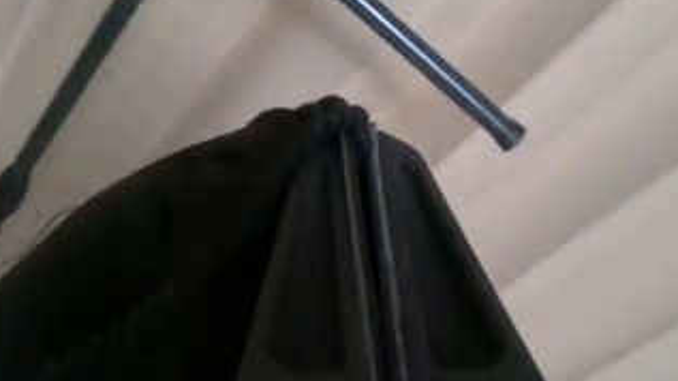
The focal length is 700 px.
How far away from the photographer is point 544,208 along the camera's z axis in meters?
0.837

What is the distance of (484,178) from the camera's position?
826mm

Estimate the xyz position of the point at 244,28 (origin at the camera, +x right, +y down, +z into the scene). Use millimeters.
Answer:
(-110, -190, 813)

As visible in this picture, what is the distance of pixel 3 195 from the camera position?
67.3 centimetres

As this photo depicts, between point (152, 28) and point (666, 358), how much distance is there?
2.568ft

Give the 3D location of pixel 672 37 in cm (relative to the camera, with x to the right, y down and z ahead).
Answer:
(33.2, -15.2, 69.9)

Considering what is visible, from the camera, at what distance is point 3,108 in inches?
36.37

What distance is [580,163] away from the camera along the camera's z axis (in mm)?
796

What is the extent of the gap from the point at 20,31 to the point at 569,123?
0.676 metres

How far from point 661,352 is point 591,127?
36.1 cm

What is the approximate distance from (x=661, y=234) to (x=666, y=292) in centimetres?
9.1

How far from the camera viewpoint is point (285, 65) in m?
0.797

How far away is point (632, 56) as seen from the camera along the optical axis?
28.21 inches

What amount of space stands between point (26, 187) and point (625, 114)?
24.63 inches

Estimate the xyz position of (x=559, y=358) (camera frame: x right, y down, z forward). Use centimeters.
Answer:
(30.5, 23.3, 97.2)

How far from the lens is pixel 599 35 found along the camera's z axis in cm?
70.8

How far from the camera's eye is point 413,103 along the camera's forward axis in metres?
0.804

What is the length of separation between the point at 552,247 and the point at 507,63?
25.0 cm
